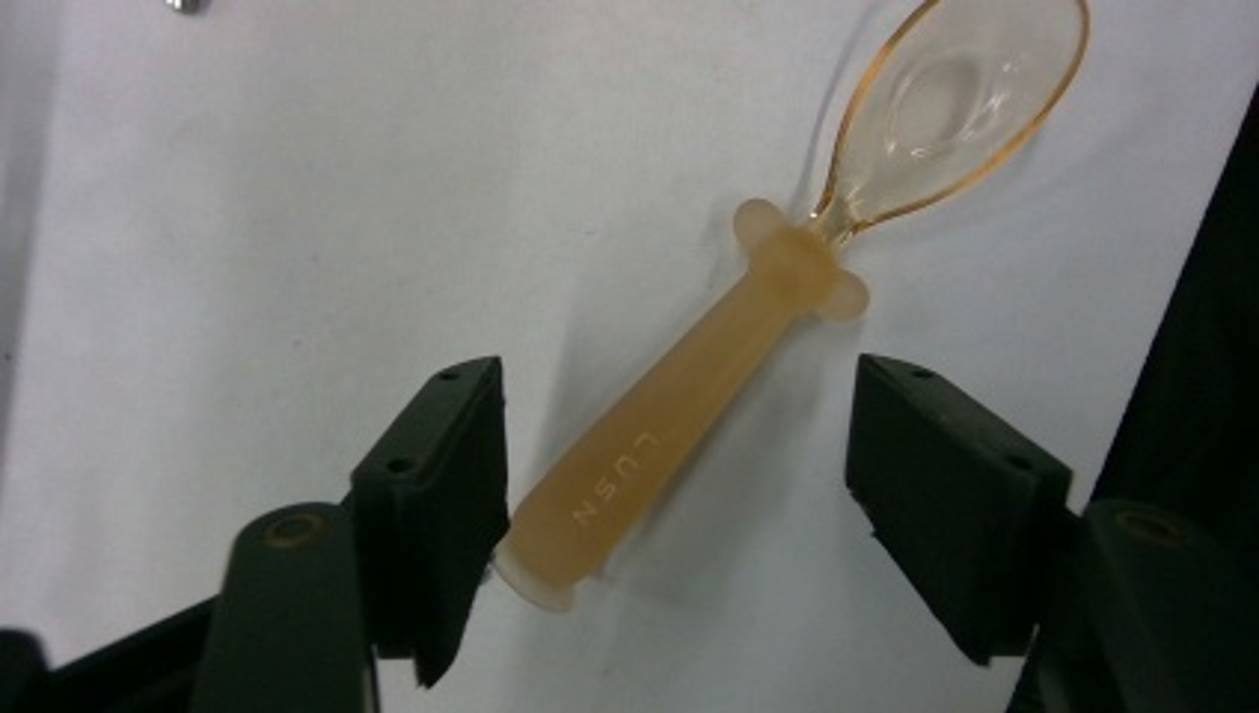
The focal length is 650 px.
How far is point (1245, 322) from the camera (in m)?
0.113
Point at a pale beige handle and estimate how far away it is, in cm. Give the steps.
Location: (601, 485)
Opposite edges: (499, 563), (817, 242)
Apparent size = sqrt((817 - 499)^2 + (563 - 242)^2) = 452 px
Real size: about 8.3 cm
Depth = focal length * real size / apparent size = 650 * 8.3 / 452 = 11.9 cm
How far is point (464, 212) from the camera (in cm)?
12.2
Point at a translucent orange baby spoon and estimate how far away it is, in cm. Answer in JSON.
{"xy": [972, 66], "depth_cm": 11.2}
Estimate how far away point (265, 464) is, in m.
0.131
